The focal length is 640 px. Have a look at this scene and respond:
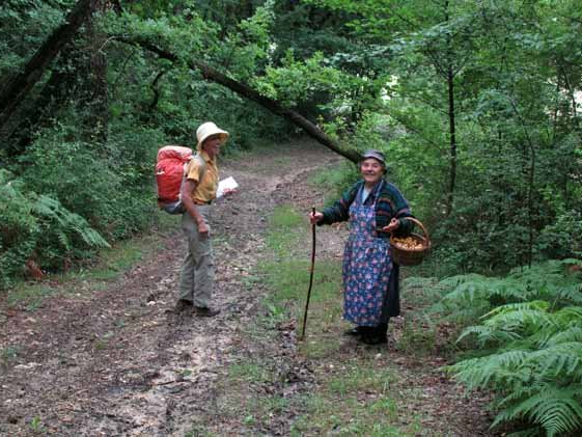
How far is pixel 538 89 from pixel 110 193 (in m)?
7.54

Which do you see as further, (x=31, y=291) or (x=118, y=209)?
(x=118, y=209)

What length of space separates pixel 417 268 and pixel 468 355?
399 centimetres

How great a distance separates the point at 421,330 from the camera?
6913mm

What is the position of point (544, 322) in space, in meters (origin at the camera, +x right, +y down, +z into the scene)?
(1.90, 0.78, 4.79)

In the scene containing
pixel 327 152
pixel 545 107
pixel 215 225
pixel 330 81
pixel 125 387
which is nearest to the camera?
pixel 125 387

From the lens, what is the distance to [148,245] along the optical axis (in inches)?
474

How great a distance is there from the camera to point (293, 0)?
32.2 metres

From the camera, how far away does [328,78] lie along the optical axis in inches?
431

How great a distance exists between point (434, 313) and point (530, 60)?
11.4 ft

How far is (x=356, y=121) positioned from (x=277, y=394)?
9.09 meters

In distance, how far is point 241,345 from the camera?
22.9ft

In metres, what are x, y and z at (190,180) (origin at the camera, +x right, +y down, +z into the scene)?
(-1.21, -0.46, 7.62)

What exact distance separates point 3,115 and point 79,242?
2.54 m

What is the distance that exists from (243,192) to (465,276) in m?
13.5

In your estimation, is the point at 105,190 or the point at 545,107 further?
the point at 105,190

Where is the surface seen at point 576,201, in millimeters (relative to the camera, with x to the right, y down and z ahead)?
(3302, -192, 7380)

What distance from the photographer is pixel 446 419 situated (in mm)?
5025

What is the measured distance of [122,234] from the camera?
11.9 meters

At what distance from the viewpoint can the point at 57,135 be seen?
11165mm

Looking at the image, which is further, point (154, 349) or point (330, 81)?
point (330, 81)

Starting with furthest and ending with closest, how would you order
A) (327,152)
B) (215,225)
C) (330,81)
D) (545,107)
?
(327,152), (215,225), (330,81), (545,107)

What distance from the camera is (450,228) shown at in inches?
362
